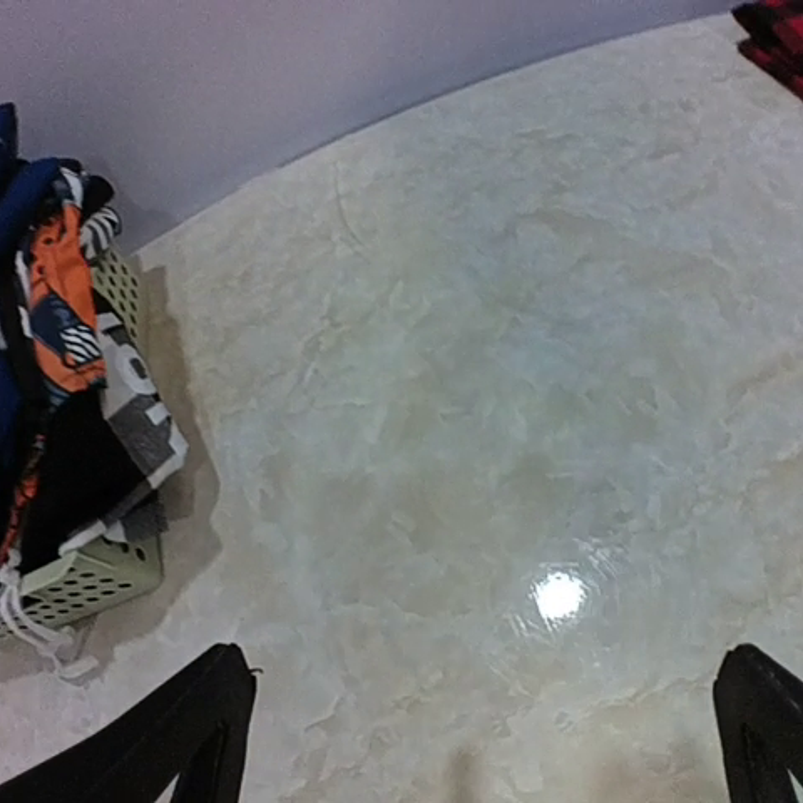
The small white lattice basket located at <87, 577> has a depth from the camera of 24.8 centimeters.
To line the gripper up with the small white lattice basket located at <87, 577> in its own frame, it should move 21.4 centimeters left and 10.9 centimeters down.
